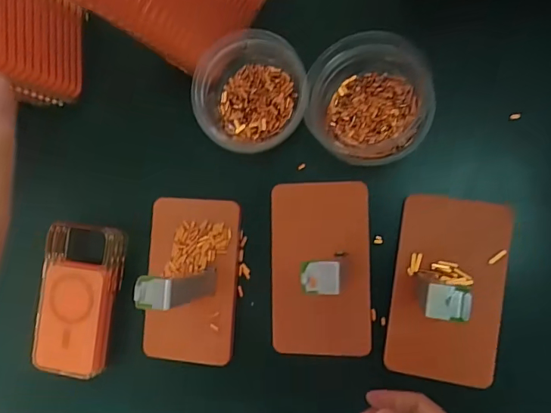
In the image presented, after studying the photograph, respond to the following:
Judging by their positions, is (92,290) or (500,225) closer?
(500,225)

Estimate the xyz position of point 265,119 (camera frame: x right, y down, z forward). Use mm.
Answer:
(-10, -89, 469)

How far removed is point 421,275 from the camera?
0.443 meters

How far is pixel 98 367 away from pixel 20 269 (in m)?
0.138

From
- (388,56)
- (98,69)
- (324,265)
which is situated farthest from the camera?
(98,69)

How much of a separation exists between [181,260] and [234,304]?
7.3 centimetres

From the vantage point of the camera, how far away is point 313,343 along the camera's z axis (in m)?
0.463

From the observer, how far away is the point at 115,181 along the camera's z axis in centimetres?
56.1

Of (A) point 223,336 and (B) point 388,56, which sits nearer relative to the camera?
(B) point 388,56

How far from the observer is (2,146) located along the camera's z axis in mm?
195

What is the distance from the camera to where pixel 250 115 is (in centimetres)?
47.4

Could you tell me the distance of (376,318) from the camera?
0.463 metres

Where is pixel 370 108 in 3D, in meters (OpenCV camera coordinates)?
(0.092, -0.095, 0.446)

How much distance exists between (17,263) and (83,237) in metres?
0.073

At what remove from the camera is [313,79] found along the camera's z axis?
427mm

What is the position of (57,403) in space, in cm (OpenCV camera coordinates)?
(-23.8, 21.5, 50.3)

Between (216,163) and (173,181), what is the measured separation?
0.190 feet

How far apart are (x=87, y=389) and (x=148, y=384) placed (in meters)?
0.067

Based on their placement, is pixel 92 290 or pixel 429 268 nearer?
pixel 429 268

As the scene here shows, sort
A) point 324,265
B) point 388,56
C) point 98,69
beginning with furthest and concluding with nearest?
point 98,69, point 388,56, point 324,265

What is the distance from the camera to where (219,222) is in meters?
0.489

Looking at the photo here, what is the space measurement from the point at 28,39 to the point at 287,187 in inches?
12.24

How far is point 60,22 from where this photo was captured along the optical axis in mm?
498
